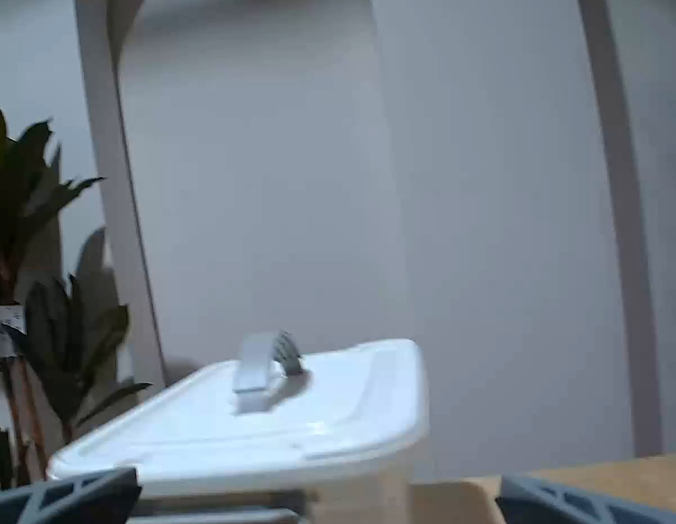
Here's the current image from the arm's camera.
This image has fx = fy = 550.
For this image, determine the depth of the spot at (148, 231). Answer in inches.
65.3 inches

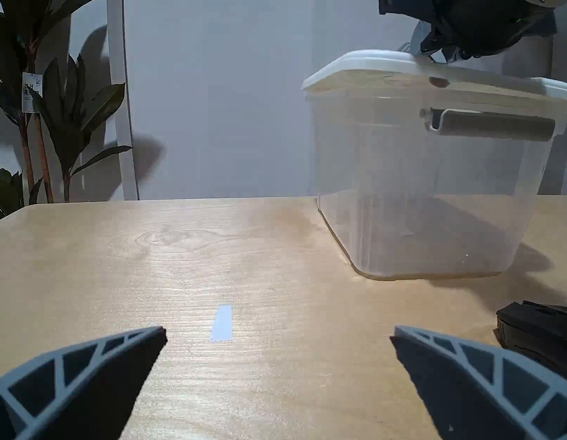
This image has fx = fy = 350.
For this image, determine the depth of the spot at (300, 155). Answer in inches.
61.5 inches

